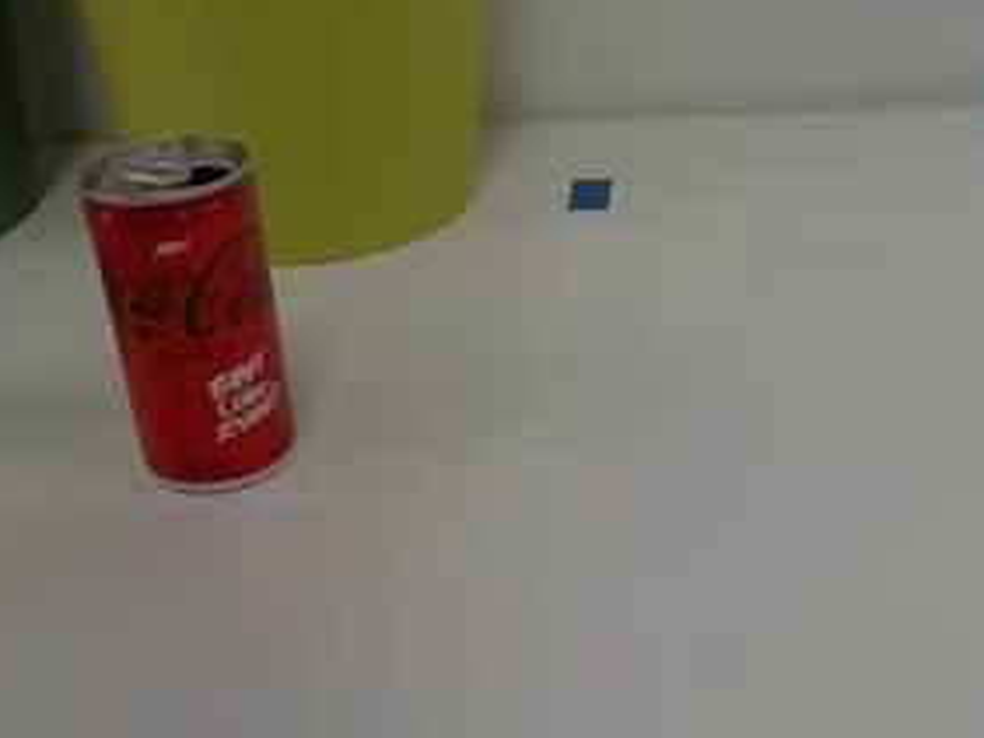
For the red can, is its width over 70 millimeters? No.
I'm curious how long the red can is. 112 millimeters.
